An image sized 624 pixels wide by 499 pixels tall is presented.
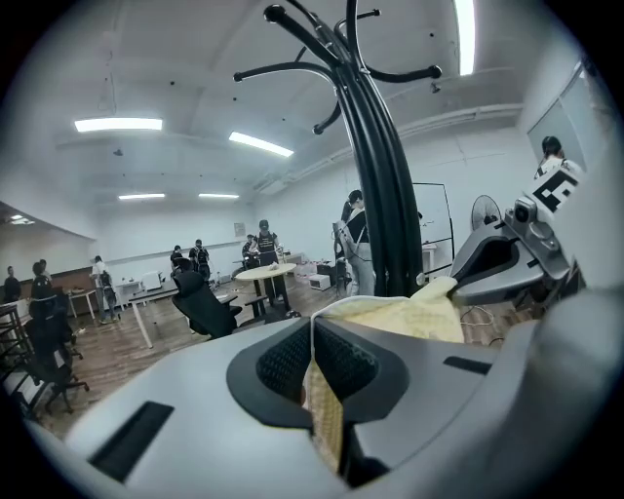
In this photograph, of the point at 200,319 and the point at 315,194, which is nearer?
the point at 200,319

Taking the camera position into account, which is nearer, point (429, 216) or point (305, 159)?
point (429, 216)

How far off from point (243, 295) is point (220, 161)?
339.6cm

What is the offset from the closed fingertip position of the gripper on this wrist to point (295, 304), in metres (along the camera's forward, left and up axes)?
(2.458, 0.276, -0.985)

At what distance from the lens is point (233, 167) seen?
3.434 meters

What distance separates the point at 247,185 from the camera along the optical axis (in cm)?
462.2

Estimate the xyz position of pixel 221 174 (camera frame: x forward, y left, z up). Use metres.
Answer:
(3.622, 2.560, 2.103)

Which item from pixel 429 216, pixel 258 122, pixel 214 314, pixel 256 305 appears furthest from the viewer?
pixel 258 122

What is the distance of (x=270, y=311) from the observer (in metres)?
2.362

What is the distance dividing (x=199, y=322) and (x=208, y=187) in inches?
181.96

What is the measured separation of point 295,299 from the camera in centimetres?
280.1

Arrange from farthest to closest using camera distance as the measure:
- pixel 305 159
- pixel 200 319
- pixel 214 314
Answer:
1. pixel 305 159
2. pixel 214 314
3. pixel 200 319

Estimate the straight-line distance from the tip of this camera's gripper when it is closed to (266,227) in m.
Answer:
2.786

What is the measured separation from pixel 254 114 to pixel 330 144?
183.8 centimetres

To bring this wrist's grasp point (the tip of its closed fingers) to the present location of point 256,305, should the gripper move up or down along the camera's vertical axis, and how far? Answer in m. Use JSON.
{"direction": "down", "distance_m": 0.539}

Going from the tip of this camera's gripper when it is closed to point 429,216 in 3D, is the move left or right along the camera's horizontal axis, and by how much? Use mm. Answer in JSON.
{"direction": "right", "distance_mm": 1846}

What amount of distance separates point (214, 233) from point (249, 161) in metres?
2.842

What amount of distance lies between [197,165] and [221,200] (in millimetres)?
1997

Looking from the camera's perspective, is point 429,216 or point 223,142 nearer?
point 429,216

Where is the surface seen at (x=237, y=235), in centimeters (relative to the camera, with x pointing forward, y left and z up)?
(530.9, 281.3, 47.3)

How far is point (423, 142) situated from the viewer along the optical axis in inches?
82.11

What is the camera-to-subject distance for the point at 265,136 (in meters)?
2.761

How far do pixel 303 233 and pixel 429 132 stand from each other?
3877mm

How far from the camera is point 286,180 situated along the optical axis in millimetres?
3834

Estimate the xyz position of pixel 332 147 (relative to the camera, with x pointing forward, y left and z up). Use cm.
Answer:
(312.8, -53.7, 241.3)

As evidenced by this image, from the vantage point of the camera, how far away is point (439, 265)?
2.247 meters

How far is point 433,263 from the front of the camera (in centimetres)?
192.2
